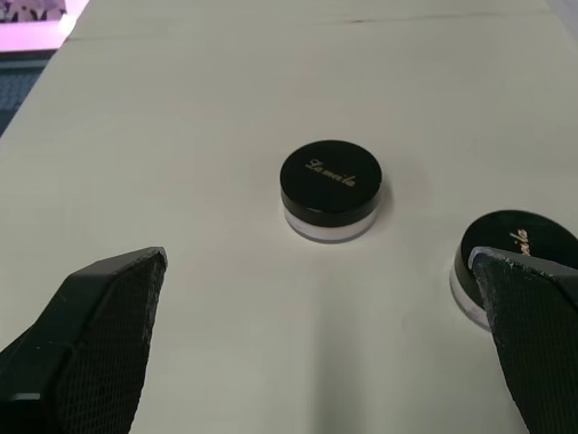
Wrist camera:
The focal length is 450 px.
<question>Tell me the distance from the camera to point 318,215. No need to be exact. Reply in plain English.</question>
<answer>Point 318,215 sits about 221 millimeters away.</answer>
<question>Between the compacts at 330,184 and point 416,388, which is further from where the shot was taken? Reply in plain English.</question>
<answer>The compacts at 330,184 lie farther out.</answer>
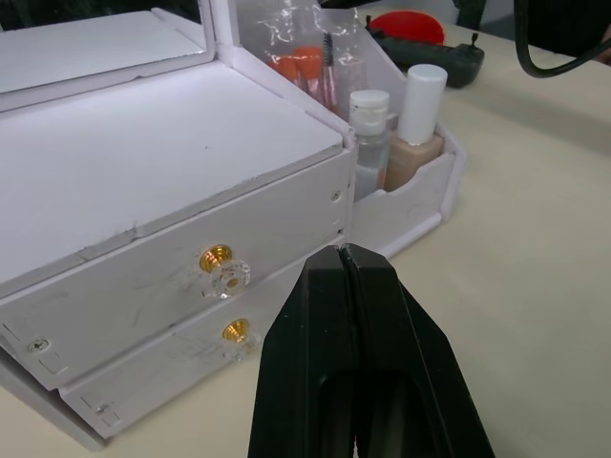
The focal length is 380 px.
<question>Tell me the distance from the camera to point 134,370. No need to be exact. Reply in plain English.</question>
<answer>Point 134,370 sits about 164 millimeters away.</answer>
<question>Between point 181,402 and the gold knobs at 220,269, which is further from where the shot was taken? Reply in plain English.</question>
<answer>Point 181,402 lies farther out.</answer>
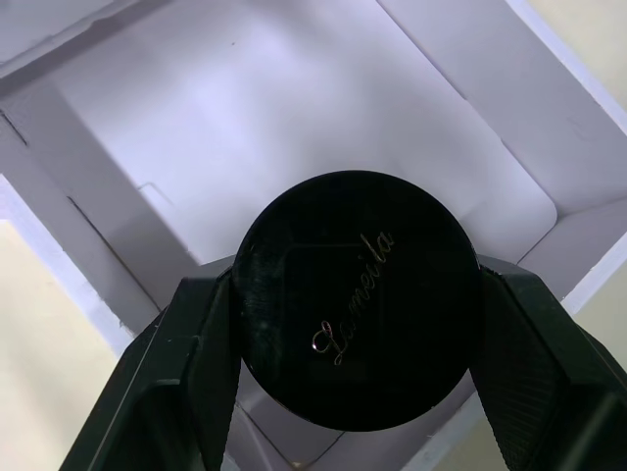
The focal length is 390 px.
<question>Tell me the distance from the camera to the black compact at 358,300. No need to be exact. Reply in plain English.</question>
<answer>The black compact at 358,300 sits about 76 millimeters away.</answer>
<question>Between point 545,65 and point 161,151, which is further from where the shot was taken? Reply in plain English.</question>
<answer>Point 161,151 lies farther out.</answer>
